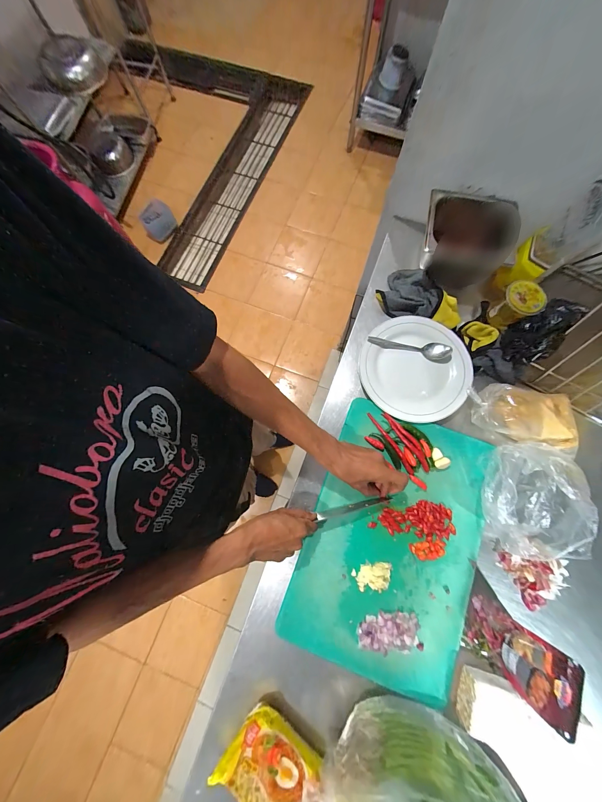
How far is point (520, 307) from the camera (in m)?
0.488
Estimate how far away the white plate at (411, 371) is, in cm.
54.6
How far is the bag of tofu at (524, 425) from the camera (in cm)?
48.5
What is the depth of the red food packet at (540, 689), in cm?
39.3
